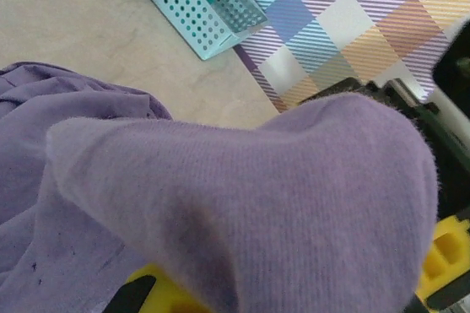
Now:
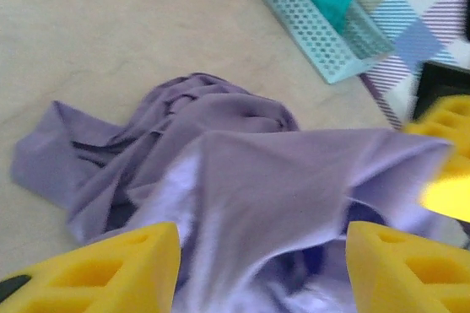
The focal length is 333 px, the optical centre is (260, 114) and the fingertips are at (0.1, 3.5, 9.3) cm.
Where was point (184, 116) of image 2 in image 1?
[1, 132]
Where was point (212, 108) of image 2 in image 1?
[48, 115]
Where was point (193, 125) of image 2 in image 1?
[17, 145]
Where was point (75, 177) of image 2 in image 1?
out of view
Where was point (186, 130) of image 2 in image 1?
[6, 154]
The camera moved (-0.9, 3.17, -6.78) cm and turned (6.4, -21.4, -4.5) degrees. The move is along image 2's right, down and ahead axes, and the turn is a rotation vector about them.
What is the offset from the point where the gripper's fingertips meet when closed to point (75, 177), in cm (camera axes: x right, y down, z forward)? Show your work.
Match in image 1: out of view, so can't triangulate
Estimated depth ≈ 28.4 cm
Right of the camera ≈ -15.9 cm
Down from the camera ≈ 5.5 cm
Offset = (right, down, depth) - fingertips = (-15.9, 5.5, 28.4) - (0.1, 3.5, 9.3) = (-16.0, 2.0, 19.1) cm
Is that point where the fingertips would close? no
